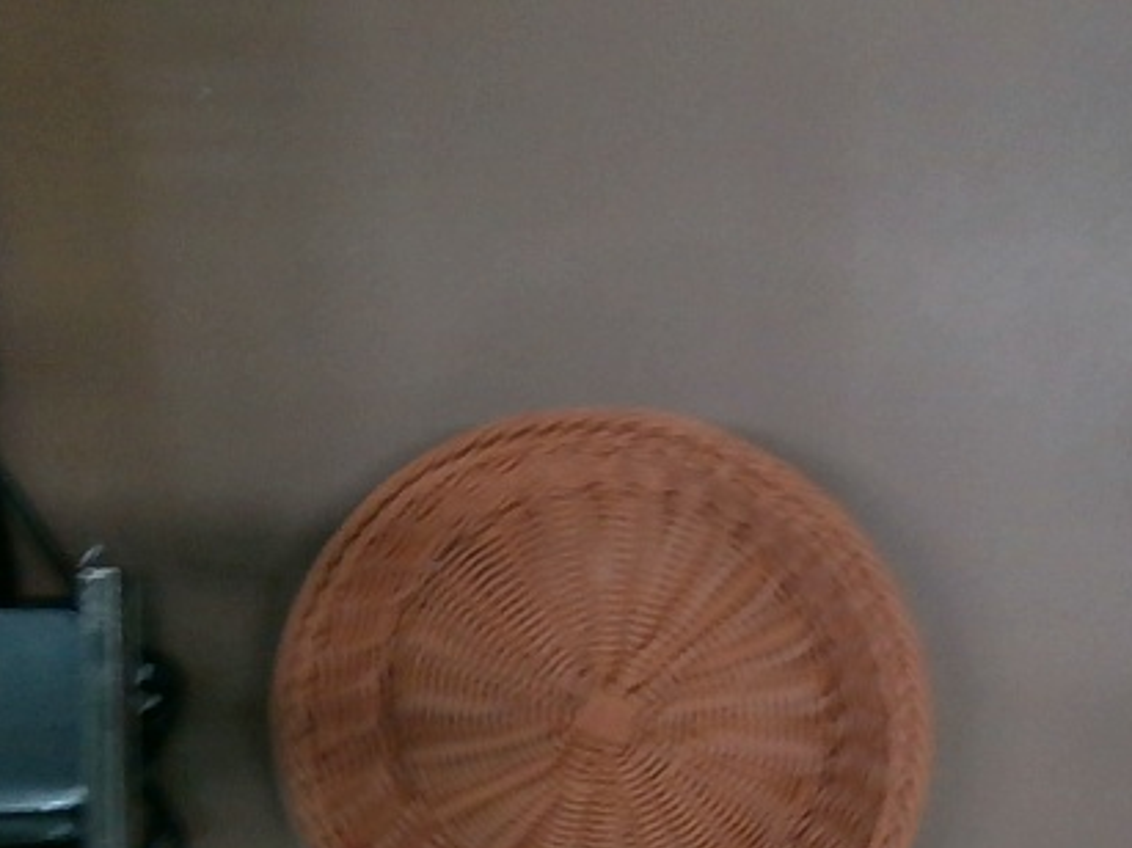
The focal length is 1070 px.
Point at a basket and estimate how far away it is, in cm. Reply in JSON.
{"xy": [601, 692], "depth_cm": 51.8}
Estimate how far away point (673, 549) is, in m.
0.501
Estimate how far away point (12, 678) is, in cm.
47.2
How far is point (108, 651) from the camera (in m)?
0.457
